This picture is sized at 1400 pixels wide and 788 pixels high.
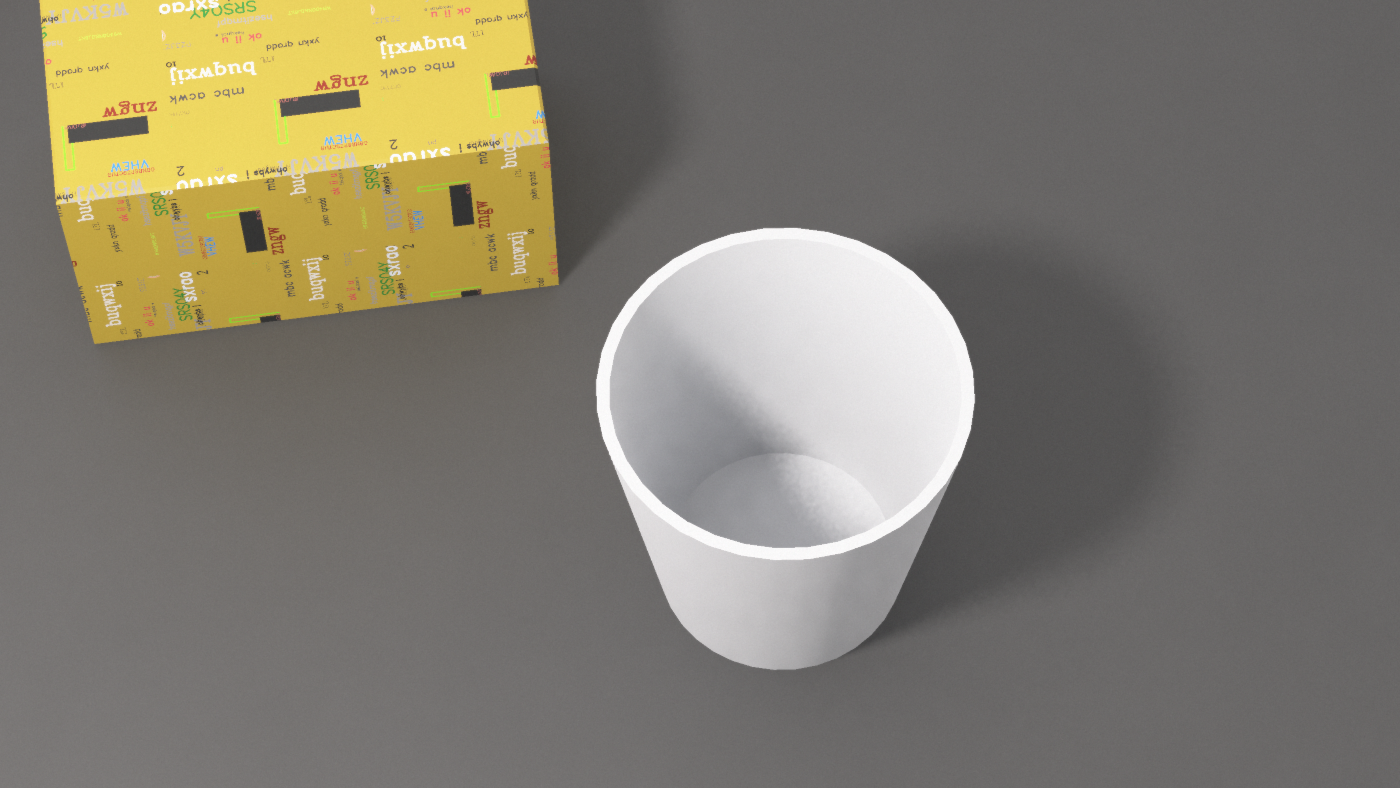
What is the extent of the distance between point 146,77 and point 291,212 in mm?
49

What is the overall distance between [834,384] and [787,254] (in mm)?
49

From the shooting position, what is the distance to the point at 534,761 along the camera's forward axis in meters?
1.021

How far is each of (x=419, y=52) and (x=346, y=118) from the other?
26 millimetres

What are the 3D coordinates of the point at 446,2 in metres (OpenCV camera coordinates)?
(-0.064, -0.099, 1.042)

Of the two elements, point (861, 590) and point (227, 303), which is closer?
point (861, 590)

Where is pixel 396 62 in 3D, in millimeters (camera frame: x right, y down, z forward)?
(-76, -83, 1034)

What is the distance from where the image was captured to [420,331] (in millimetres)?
1079

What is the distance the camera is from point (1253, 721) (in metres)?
1.025

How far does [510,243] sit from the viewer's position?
1.063 meters

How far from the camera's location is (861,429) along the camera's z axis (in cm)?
103.6

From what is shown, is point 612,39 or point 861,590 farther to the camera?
point 612,39

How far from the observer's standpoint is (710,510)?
104.9 centimetres

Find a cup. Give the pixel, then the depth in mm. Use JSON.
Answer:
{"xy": [784, 436], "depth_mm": 1051}

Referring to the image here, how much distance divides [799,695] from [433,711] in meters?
0.091

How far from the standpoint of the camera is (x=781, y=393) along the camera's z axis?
1037 millimetres

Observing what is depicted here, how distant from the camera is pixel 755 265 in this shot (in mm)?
996
